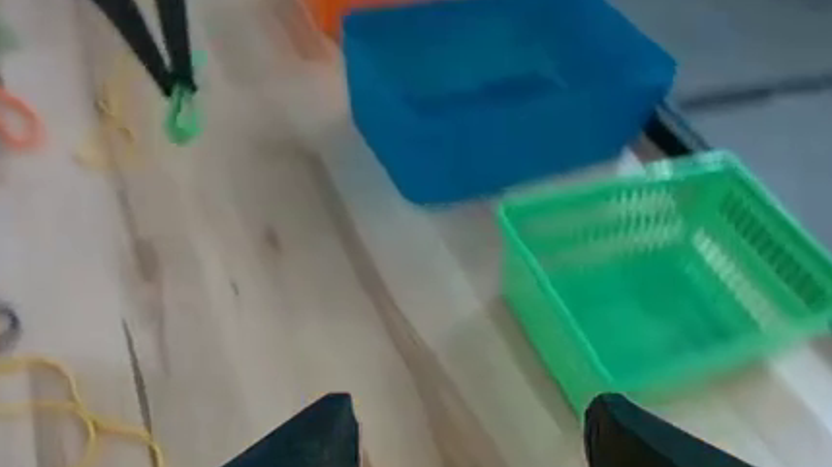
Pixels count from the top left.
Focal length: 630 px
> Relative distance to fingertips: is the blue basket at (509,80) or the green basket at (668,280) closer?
the green basket
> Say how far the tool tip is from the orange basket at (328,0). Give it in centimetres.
~43.3 centimetres
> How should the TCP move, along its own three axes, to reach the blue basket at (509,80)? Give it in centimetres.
right: 5.4 centimetres, up: 5.4 centimetres, forward: 40.9 centimetres
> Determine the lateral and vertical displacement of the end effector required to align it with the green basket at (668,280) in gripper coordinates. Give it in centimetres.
right: 13.0 centimetres, down: 5.2 centimetres
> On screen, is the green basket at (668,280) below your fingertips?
no
